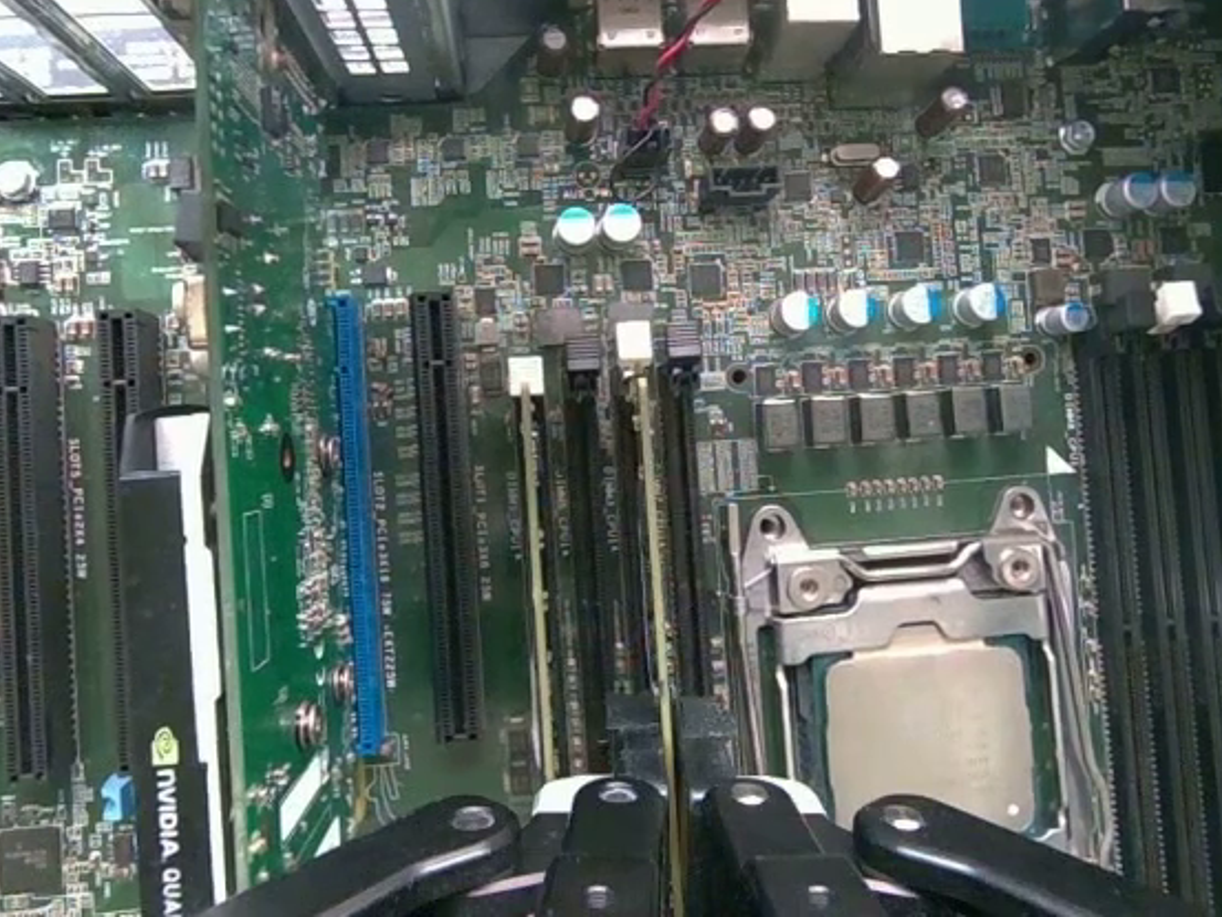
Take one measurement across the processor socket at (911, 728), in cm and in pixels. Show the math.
Actual size ≈ 4.4 cm
Opposite edges: (827, 728), (1030, 728)
Apparent size = 1030 − 827 = 203 px
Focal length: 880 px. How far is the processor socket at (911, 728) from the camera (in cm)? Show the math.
Depth = focal length × actual size ÷ apparent size = 880 × 4.4 ÷ 203 = 19.1 cm
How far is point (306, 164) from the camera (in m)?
0.156
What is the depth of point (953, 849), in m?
0.099
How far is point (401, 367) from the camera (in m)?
0.183
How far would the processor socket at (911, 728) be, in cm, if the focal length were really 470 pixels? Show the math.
Depth = focal length × actual size ÷ apparent size = 470 × 4.4 ÷ 203 = 10.2 cm
